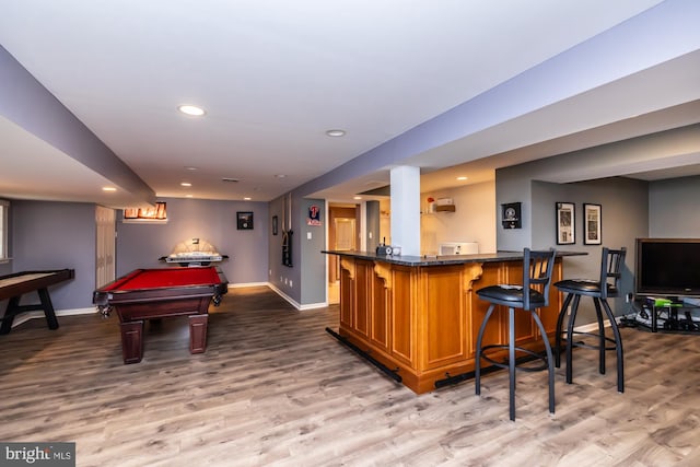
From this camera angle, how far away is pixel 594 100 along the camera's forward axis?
163 centimetres

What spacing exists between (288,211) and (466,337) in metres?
4.31

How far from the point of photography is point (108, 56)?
162cm

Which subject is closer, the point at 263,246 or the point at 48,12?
the point at 48,12

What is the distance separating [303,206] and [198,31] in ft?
13.9

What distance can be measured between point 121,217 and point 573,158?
7.89 m

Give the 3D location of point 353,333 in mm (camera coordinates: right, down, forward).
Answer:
(43, 1123, 3658)

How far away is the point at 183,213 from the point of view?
7.30 metres

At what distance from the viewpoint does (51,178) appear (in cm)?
305

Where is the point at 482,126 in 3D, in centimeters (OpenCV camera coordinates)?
(85, -69, 207)

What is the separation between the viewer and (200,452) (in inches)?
74.6

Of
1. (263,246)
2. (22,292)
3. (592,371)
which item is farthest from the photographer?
(263,246)

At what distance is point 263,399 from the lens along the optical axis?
2.50 metres

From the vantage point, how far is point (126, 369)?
10.1ft

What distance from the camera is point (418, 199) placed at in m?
3.28

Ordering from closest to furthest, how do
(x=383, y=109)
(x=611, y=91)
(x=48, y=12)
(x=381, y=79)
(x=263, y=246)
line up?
1. (x=48, y=12)
2. (x=611, y=91)
3. (x=381, y=79)
4. (x=383, y=109)
5. (x=263, y=246)

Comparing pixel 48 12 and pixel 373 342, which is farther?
pixel 373 342

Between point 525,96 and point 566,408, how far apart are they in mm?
2171

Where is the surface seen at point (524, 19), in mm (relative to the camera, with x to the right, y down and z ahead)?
(736, -904, 1367)

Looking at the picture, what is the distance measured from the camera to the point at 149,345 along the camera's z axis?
150 inches

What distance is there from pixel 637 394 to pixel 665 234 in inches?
133

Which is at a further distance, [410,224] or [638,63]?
[410,224]

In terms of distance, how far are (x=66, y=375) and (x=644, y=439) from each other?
4.46m
